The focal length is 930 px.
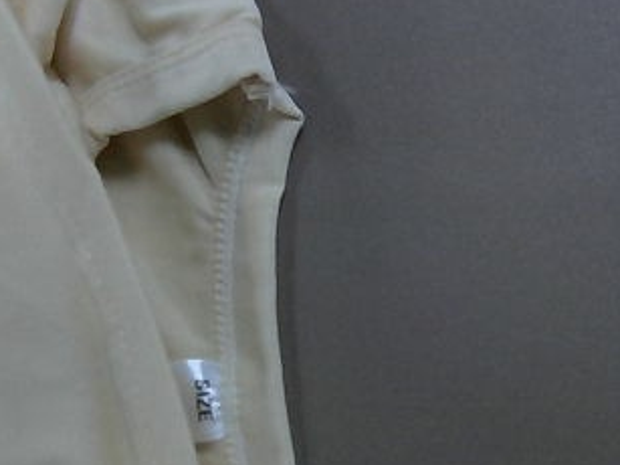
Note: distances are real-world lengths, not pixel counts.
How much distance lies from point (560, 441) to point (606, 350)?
2.5 centimetres

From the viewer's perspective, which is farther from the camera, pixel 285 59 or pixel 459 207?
pixel 285 59

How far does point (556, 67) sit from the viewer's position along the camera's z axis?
0.791ft

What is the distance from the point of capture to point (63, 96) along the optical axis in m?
0.255

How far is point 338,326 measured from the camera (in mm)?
235

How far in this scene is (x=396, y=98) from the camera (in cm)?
24.8

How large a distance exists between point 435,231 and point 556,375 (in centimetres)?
4.7

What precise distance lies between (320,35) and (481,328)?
9.1 centimetres

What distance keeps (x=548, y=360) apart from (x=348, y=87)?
0.293ft

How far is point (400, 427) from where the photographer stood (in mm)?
224

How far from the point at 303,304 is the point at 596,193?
79mm

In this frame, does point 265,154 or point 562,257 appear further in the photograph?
point 265,154

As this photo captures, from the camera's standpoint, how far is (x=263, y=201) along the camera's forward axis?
9.65 inches

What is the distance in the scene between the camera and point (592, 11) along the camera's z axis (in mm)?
243

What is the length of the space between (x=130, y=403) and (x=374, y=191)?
8.1cm

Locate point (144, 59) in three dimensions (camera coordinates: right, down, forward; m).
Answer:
(-0.043, -0.045, 0.257)

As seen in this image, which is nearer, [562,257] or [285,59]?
[562,257]

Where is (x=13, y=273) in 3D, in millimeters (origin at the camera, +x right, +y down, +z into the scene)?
(-73, 11, 240)

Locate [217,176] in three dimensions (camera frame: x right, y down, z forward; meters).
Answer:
(-0.024, -0.014, 0.250)

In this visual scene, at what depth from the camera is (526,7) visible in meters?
0.247

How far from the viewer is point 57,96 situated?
0.826 ft
